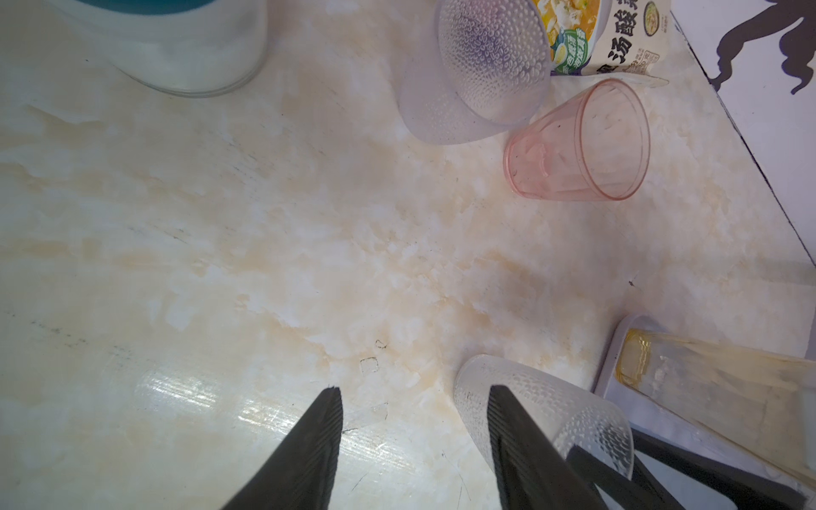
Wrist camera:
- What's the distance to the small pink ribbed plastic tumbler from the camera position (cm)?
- It's 17.3 centimeters away.
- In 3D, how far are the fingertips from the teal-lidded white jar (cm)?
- The gap is 15.8 centimeters.
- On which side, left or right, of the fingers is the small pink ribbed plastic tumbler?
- Looks like right.
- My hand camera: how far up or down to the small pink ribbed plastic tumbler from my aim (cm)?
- A correction of 5.4 centimeters up.
